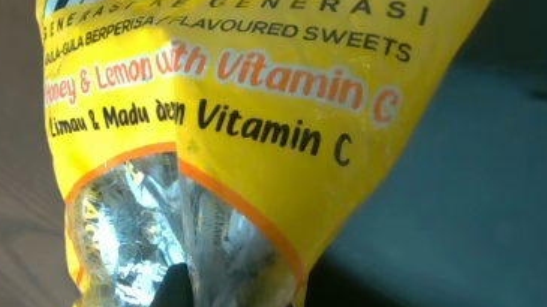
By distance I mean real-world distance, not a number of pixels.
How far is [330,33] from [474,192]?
0.207 metres

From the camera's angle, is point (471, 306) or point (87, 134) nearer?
point (87, 134)

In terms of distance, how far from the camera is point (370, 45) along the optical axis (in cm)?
9.6

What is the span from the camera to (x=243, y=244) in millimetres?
86

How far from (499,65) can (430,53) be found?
180mm

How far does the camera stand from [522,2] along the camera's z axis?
9.83 inches

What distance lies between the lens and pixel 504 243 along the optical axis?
27.6cm

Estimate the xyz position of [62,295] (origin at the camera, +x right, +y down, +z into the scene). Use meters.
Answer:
(-0.182, 0.123, 0.406)

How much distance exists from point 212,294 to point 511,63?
227 millimetres

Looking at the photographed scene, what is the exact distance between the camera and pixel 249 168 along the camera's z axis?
88 mm

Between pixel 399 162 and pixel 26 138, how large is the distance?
29.5 cm

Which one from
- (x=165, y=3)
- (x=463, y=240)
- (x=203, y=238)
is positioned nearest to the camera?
(x=203, y=238)

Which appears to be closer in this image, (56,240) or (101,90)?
(101,90)

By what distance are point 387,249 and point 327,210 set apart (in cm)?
22.1

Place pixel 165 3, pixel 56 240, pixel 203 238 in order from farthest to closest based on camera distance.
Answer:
pixel 56 240, pixel 165 3, pixel 203 238

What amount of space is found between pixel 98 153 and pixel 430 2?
0.254ft

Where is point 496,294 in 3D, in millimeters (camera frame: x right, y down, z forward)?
(119, 75, 283)

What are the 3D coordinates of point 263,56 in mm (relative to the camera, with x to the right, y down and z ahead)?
(-2, -19, 94)

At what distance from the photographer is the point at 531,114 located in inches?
10.16

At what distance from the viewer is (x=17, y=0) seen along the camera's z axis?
359 millimetres

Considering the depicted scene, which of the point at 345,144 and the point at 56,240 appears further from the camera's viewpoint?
the point at 56,240

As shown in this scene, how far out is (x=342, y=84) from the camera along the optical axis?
91 mm

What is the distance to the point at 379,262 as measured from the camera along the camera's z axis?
11.88 inches
